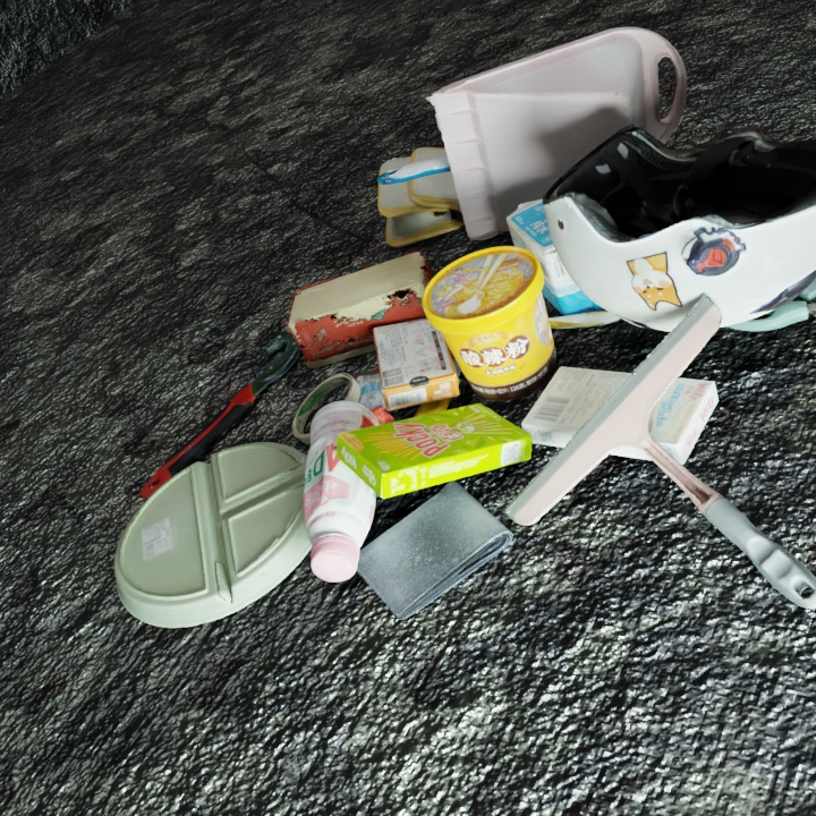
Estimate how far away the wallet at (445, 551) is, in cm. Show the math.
Edges: (377, 594), (487, 509)
Actual size ≈ 11.9 cm
Apparent size = √((487 − 377)² + (594 − 509)²) = 139 px
Focal length ≈ 1040 px
Depth = focal length × actual size / apparent size = 1040 × 11.9 / 139 = 89.0 cm
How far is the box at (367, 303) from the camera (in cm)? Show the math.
Edges: (287, 322), (429, 276)
Actual size ≈ 17.0 cm
Apparent size = √((429 − 287)² + (322 − 276)²) = 149 px
Depth = focal length × actual size / apparent size = 1040 × 17.0 / 149 = 118.7 cm
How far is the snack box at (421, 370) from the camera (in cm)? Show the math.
Edges: (407, 321), (423, 403)
Actual size ≈ 8.7 cm
Apparent size = √((423 − 407)² + (403 − 321)²) = 84 px
Depth = focal length × actual size / apparent size = 1040 × 8.7 / 84 = 107.7 cm
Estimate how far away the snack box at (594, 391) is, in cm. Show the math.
Edges: (533, 405), (707, 423)
Actual size ≈ 15.6 cm
Apparent size = √((707 − 533)² + (423 − 405)²) = 175 px
Depth = focal length × actual size / apparent size = 1040 × 15.6 / 175 = 92.7 cm
